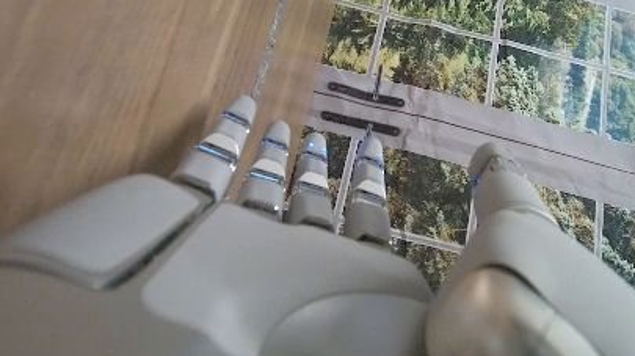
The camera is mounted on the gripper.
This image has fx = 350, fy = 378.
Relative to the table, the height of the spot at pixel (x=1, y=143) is 0 mm.
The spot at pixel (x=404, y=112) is 149 mm above the table.
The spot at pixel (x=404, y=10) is 117 mm above the table.
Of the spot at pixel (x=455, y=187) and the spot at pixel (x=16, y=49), the spot at pixel (x=455, y=187) is higher.
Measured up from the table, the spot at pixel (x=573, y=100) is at 426 mm.
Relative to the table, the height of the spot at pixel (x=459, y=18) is 214 mm.
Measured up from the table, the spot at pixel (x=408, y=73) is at 144 mm.
